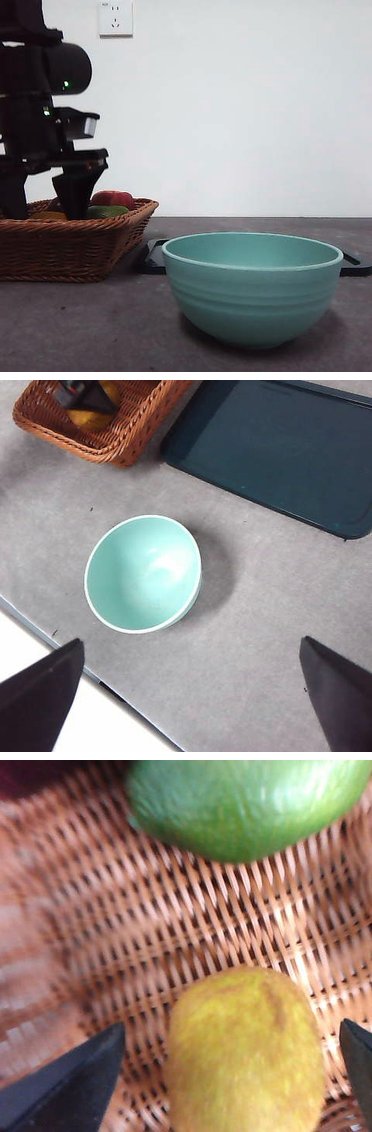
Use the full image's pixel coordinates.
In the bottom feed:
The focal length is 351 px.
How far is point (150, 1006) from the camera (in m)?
0.154
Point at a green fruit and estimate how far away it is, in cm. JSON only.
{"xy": [247, 803], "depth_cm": 10.2}
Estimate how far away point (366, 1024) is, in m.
0.158
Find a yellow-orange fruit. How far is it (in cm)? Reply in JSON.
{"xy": [243, 1050], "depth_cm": 10.7}
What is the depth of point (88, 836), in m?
0.147
